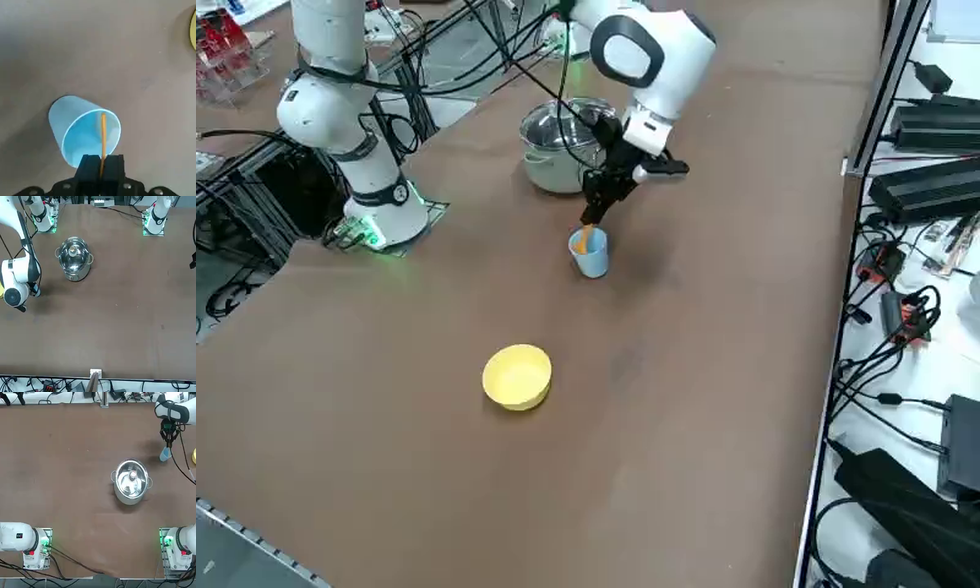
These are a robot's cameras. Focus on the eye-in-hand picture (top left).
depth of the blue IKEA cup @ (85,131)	26.7 cm
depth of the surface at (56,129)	21.3 cm
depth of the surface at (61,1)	23.1 cm
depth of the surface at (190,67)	35.8 cm
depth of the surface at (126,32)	27.8 cm
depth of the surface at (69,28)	24.5 cm
